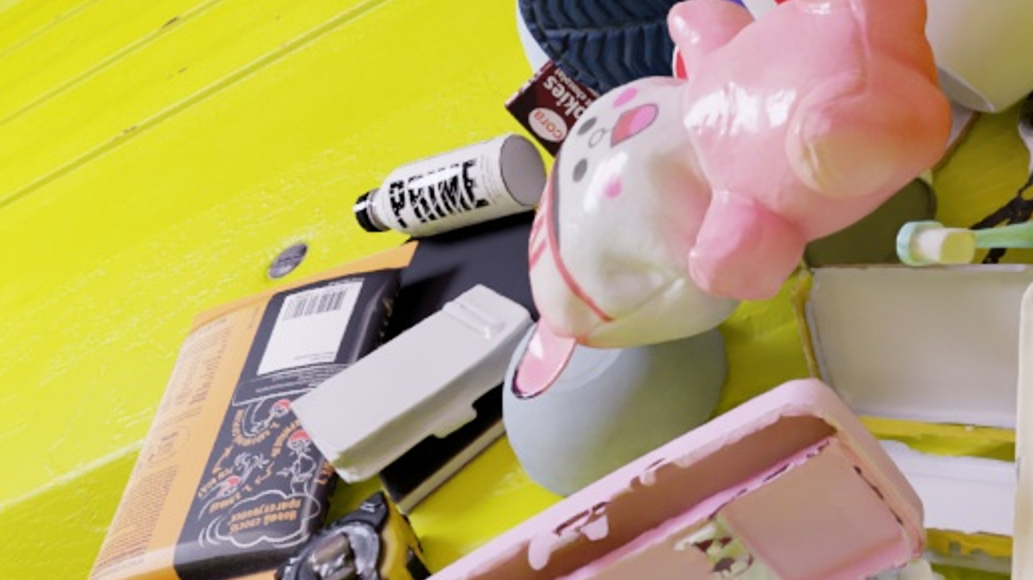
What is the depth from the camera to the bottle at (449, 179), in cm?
98.7
